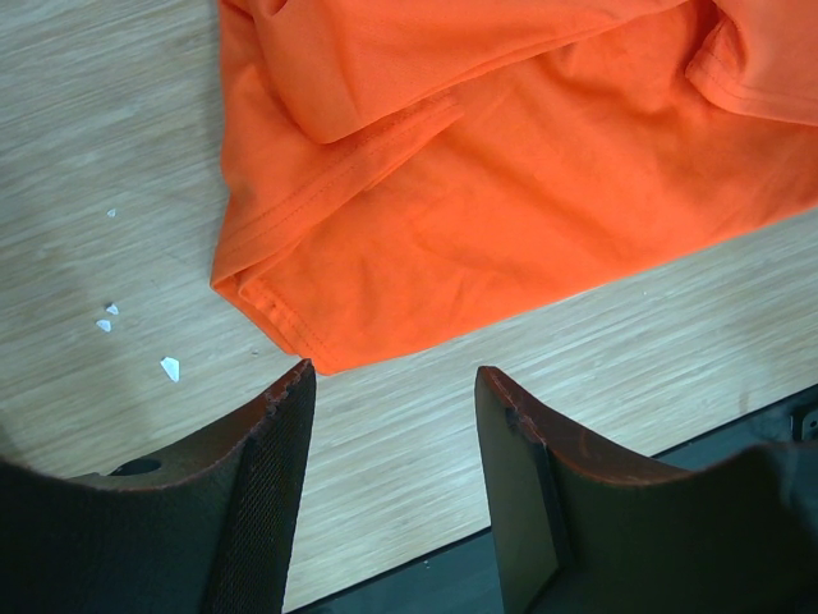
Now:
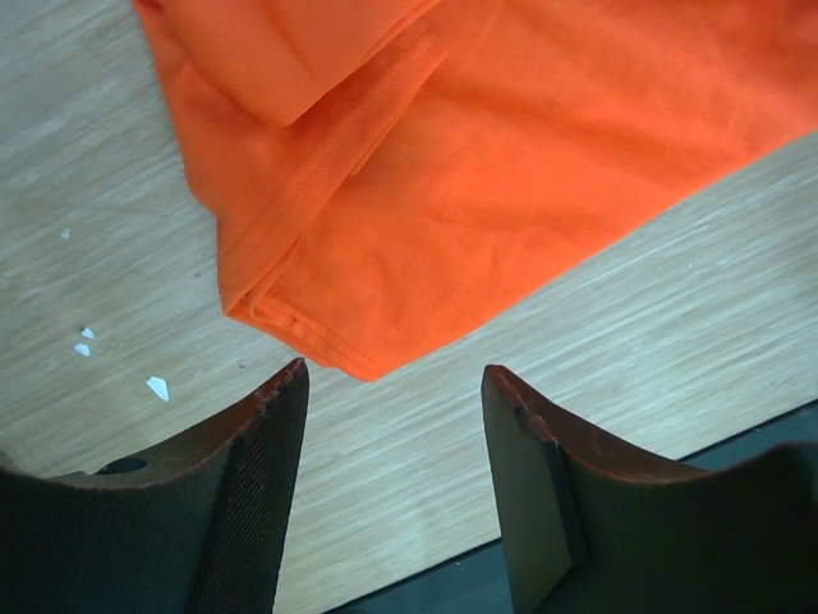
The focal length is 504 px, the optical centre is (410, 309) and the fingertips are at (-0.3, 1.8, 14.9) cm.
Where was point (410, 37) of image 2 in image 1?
[437, 95]
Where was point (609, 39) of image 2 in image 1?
[582, 137]
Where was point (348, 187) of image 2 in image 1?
[355, 199]
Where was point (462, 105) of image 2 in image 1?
[462, 158]
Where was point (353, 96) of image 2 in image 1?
[381, 127]
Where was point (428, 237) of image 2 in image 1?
[410, 258]
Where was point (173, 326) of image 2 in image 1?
[195, 309]
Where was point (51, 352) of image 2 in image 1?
[73, 325]
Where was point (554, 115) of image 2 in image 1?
[530, 186]
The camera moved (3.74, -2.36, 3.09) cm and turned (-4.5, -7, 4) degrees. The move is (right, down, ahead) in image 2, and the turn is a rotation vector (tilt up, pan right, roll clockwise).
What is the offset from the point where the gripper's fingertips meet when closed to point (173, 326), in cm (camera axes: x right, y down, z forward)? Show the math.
Match in image 1: (195, 309)
Lens distortion: small
Corrected for the turn = (195, 309) rotated by (4.5, 7, -4) degrees = (263, 282)
Disparity in x = 263 − 173 = 90 px
Pixels from centre = 263 − 410 = -147 px
Depth = (focal length × move right − pixels from centre × move ahead) ÷ disparity = (504 × 3.74 − (-147) × 3.09) ÷ 90 = (1884.96 − (-454.23)) ÷ 90 = 2339.19 ÷ 90 = 26.0 cm
Right of the camera = (x − centre x) × depth ÷ focal length = (173 − 410) × 26.0 ÷ 504 = -12.2 cm
Down from the camera = (y − centre y) × depth ÷ focal length = (326 − 309) × 26.0 ÷ 504 = 0.9 cm
Offset = (right, down, depth) − fingertips = (-12.2, 0.9, 26.0) − (-0.3, 1.8, 14.9) = (-11.9, -0.9, 11.1) cm
Between the fingers? no
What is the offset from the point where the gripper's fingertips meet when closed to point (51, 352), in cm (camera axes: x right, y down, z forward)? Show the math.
Match in image 1: (73, 325)
Lens distortion: small
Corrected for the turn = (73, 325) rotated by (4.5, 7, -4) degrees = (156, 305)
Disparity in x = 156 − 51 = 105 px
Pixels from centre = 156 − 410 = -254 px
Depth = (focal length × move right − pixels from centre × move ahead) ÷ disparity = (504 × 3.74 − (-254) × 3.09) ÷ 105 = (1884.96 − (-784.86)) ÷ 105 = 2669.82 ÷ 105 = 25.4 cm
Right of the camera ≈ -18.4 cm
Down from the camera ≈ 2.2 cm
Offset = (right, down, depth) − fingertips = (-18.4, 2.2, 25.4) − (-0.3, 1.8, 14.9) = (-18.1, 0.4, 10.5) cm
Between the fingers? no
